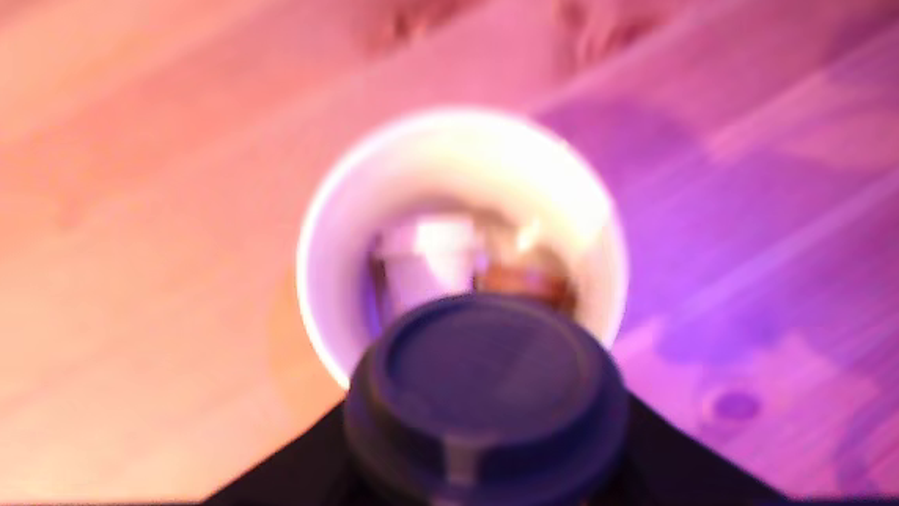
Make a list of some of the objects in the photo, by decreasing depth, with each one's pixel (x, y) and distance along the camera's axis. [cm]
1. brown object: [550, 289], 22.2 cm
2. white paper cup: [421, 260], 21.7 cm
3. white paper cup: [514, 167], 20.2 cm

